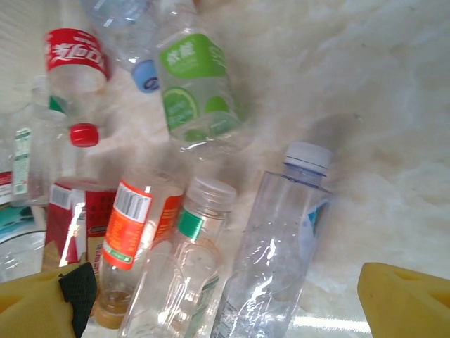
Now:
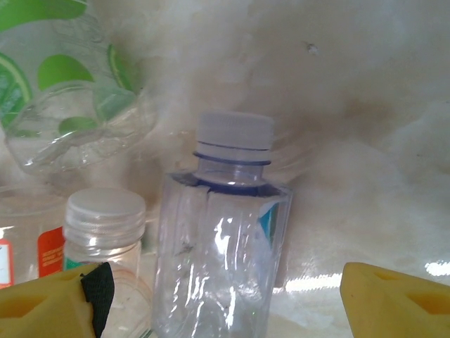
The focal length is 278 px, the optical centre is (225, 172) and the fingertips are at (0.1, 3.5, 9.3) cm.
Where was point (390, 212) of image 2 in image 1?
[393, 220]
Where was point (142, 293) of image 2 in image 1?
[211, 257]
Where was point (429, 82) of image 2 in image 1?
[423, 149]
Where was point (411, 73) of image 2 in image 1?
[414, 142]
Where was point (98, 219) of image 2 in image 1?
[212, 190]
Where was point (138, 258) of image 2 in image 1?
[221, 230]
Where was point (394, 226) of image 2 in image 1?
[394, 229]
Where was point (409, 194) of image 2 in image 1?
[405, 211]
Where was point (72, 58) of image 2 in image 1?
[222, 98]
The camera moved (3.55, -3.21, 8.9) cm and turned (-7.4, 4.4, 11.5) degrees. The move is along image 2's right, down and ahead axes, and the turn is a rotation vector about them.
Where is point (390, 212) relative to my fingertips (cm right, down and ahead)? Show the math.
In image 1: (393, 220)
Lens distortion: small
With the camera's turn undone = (393, 220) rotated by (7.4, -4.4, -11.5) degrees = (367, 152)
Disparity in y = 152 - 212 = -60 px
Pixels from centre = 152 - 172 = -20 px
Depth = (focal length * move down - pixels from centre * move ahead) / disparity = (278 * (-3.21) - (-20) * 8.9) / (-60) = (-892.38 - (-178)) / (-60) = -714.38 / (-60) = 11.9 cm
Right of the camera = (x - centre x) * depth / focal length = (390 - 225) * 11.9 / 278 = 7.1 cm
Down from the camera = (y - centre y) * depth / focal length = (212 - 172) * 11.9 / 278 = 1.7 cm
Offset = (right, down, depth) - fingertips = (7.1, 1.7, 11.9) - (0.1, 3.5, 9.3) = (7.0, -1.8, 2.6) cm
Would closing now pinch that exact spot? no
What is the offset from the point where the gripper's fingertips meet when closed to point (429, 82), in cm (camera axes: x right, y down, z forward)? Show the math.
In image 1: (423, 149)
Lens distortion: small
With the camera's turn undone = (423, 149) rotated by (7.4, -4.4, -11.5) degrees = (386, 78)
Disparity in x = 386 - 429 = -43 px
Pixels from centre = 386 - 225 = 161 px
Depth = (focal length * move right - pixels from centre * move ahead) / disparity = (278 * 3.55 - 161 * 8.9) / (-43) = (986.9 - 1432.9) / (-43) = -446 / (-43) = 10.4 cm
Right of the camera ≈ 7.8 cm
Down from the camera ≈ -3.4 cm
Offset = (right, down, depth) - fingertips = (7.8, -3.4, 10.4) - (0.1, 3.5, 9.3) = (7.7, -6.9, 1.1) cm
Would closing now pinch that exact spot? no
